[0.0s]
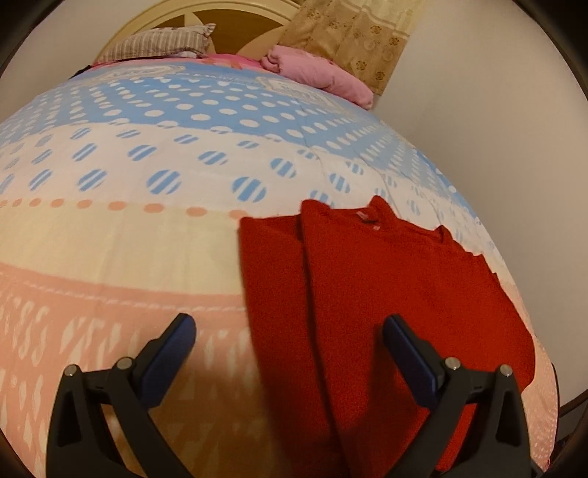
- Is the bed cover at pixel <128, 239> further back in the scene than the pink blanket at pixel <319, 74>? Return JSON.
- {"result": false}
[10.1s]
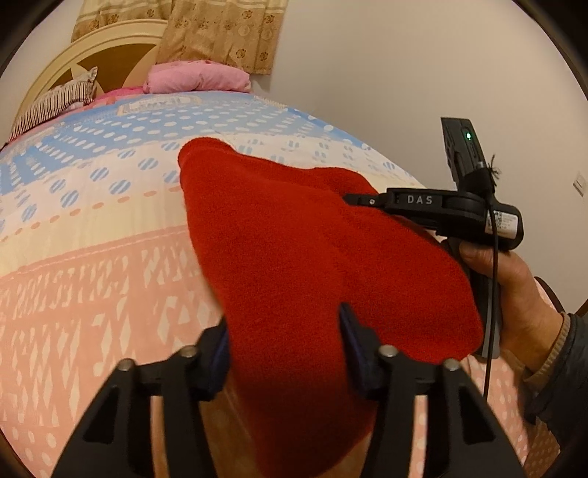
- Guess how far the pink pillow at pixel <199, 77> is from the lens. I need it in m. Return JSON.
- {"result_m": 0.769}
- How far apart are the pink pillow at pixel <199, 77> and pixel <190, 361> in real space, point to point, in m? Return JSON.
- {"result_m": 1.174}
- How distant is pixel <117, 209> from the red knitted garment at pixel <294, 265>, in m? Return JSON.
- {"result_m": 0.198}
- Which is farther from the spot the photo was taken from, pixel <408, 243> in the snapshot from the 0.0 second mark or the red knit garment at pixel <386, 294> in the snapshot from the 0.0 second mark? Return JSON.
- {"result": "pixel <408, 243> in the snapshot from the 0.0 second mark"}
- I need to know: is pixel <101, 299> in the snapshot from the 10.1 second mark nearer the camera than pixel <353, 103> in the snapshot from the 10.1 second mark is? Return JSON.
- {"result": true}
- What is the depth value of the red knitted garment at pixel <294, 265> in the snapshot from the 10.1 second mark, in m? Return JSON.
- {"result_m": 0.112}
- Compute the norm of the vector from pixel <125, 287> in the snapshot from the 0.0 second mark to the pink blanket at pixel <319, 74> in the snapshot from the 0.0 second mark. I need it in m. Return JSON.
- {"result_m": 1.108}
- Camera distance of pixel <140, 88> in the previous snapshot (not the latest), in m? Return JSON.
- {"result_m": 0.312}
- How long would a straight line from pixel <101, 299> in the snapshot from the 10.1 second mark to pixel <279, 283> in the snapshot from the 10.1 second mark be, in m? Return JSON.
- {"result_m": 0.129}
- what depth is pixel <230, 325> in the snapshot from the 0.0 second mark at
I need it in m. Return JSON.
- {"result_m": 0.115}
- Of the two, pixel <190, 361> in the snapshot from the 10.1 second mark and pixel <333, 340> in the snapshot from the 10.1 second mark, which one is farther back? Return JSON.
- {"result": "pixel <333, 340> in the snapshot from the 10.1 second mark"}
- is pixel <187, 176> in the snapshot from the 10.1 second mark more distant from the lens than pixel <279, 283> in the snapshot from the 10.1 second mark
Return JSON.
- {"result": true}
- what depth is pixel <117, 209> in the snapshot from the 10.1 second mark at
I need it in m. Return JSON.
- {"result_m": 0.181}
